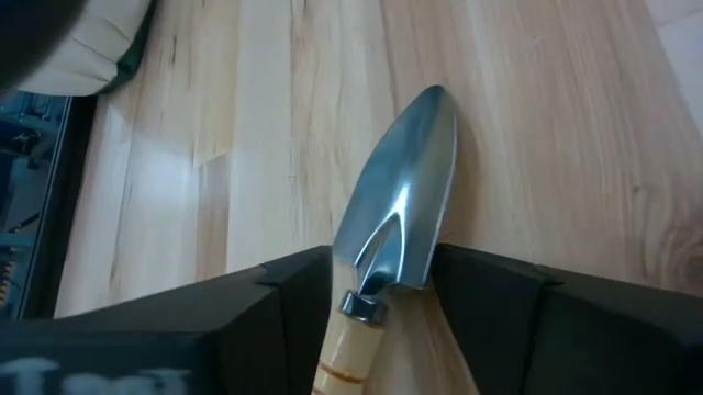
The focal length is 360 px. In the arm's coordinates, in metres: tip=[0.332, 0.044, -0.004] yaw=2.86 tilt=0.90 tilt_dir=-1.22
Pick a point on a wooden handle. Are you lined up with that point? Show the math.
Wooden handle: at (352, 351)
Spot straight below the gripper: (386, 262)
Gap right in the image ≈ -0.010 m
Gap up in the image ≈ -0.025 m
Image right, in the arm's axes = (cos(yaw), sin(yaw)) = (cos(2.86), sin(2.86)) = (-0.961, 0.278)
Image up, in the arm's axes = (-sin(yaw), cos(yaw)) = (-0.278, -0.961)
Move = gap right × image right + gap up × image up = -0.010 × (-0.961, 0.278) + (-0.025) × (-0.278, -0.961) = (0.017, 0.021) m
Target = tip + move = (0.332, 0.044) + (0.017, 0.021) = (0.349, 0.065) m
Distance to move = √(0.017² + 0.021²) = 0.027 m
Lined up (within 0.02 m)? 0.027 ≥ 0.02, so no
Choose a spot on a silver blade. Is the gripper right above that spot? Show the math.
Silver blade: at (401, 191)
Spot straight below the gripper: (386, 262)
Gap right in the image ≈ 0.011 m
Gap up in the image ≈ 0.019 m
Image right, in the arm's axes = (cos(yaw), sin(yaw)) = (cos(2.86), sin(2.86)) = (-0.961, 0.278)
Image up, in the arm's axes = (-sin(yaw), cos(yaw)) = (-0.278, -0.961)
Move = gap right × image right + gap up × image up = 0.011 × (-0.961, 0.278) + 0.019 × (-0.278, -0.961) = (-0.016, -0.015) m
Target = tip + move = (0.332, 0.044) + (-0.016, -0.015) = (0.316, 0.029) m
Distance to move = √((-0.016)² + (-0.015)²) = 0.022 m
Lined up (within 0.02 m)? 0.022 ≥ 0.02, so no
